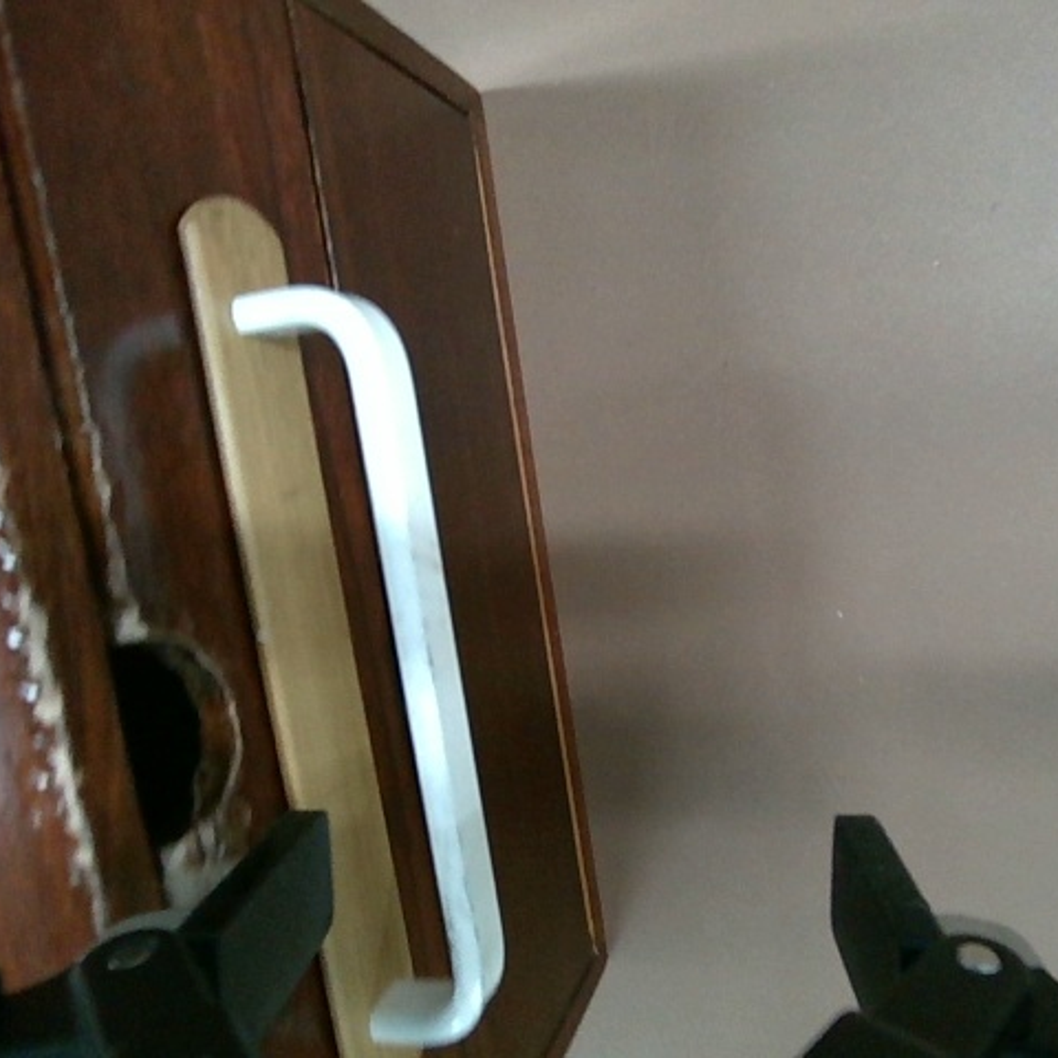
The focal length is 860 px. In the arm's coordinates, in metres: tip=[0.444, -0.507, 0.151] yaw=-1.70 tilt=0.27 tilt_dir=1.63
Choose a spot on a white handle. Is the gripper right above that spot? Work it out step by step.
White handle: pixel (424, 1012)
Going straight down, the gripper lands at: (723, 644)
Offset right in the picture ≈ -0.037 m
Offset up in the picture ≈ -0.040 m
Picture right, in the arm's axes = (cos(yaw), sin(yaw)) = (cos(-1.70), sin(-1.70)) = (-0.129, -0.992)
Picture up, in the arm's axes = (-sin(yaw), cos(yaw)) = (0.992, -0.129)
Move = offset right × picture right + offset up × picture up = -0.037 × (-0.129, -0.992) + (-0.040) × (0.992, -0.129) = (-0.035, 0.042) m
Target = tip + move = (0.444, -0.507) + (-0.035, 0.042) = (0.409, -0.465) m
Length of the move = √((-0.035)² + 0.042²) = 0.055 m
Lined up (within 0.02 m)? 0.055 ≥ 0.02, so no
